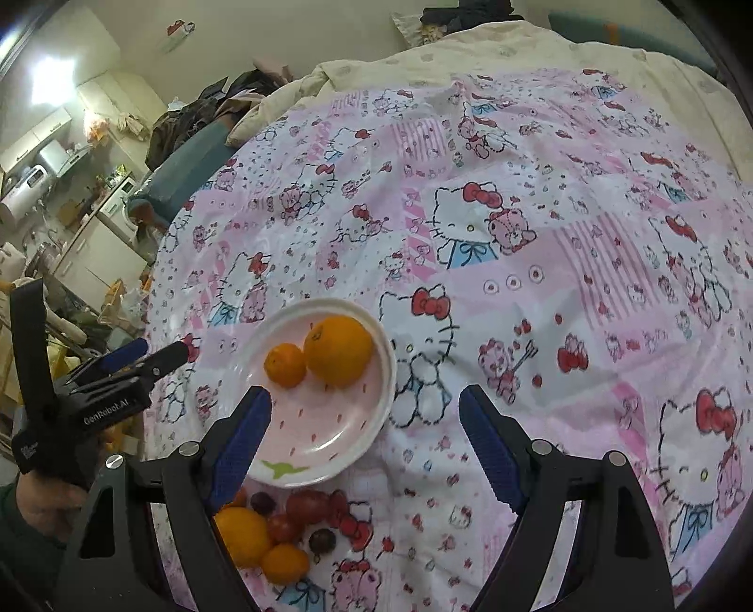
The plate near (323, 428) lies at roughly 25 cm from the camera.
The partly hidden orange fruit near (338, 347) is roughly 6 cm across.
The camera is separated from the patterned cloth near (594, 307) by 19 cm.
